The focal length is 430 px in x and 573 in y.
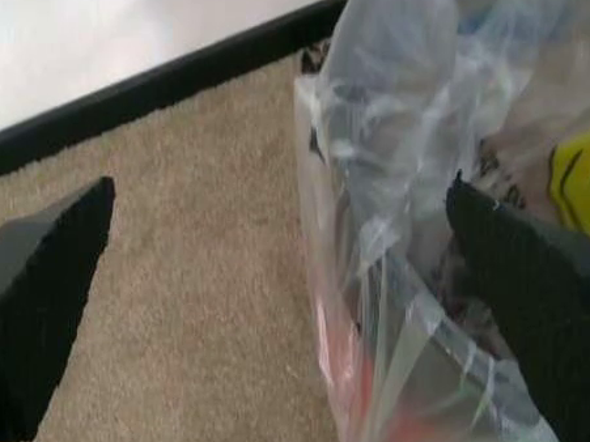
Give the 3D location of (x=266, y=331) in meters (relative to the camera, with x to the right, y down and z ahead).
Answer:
(-0.030, 0.084, 0.438)

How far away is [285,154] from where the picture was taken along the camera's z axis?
52.2 centimetres

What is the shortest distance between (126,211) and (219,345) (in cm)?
16.3

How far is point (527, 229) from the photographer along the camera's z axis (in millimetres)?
99

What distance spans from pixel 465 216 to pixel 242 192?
1.286 feet

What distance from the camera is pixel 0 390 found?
71 millimetres

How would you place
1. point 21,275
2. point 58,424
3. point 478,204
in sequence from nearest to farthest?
point 21,275
point 478,204
point 58,424

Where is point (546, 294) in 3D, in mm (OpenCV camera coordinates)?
(51, 11, 95)

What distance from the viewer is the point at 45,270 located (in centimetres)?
8.4

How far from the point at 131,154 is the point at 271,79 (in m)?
0.197

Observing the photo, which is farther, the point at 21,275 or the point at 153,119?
the point at 153,119

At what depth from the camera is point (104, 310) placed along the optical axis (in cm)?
43.0

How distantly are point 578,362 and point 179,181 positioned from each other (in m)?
0.452

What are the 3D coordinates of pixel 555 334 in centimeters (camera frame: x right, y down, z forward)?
(5.2, 1.7, 9.3)

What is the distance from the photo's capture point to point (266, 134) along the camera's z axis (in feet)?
1.739

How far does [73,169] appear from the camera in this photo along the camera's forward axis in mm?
487

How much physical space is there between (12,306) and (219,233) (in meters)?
0.404

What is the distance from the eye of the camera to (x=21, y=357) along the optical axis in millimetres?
76

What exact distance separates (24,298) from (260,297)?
1.241 ft

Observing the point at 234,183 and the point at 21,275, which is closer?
the point at 21,275

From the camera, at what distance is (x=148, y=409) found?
0.398 m

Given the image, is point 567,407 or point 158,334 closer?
point 567,407

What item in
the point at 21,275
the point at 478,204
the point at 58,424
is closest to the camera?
the point at 21,275
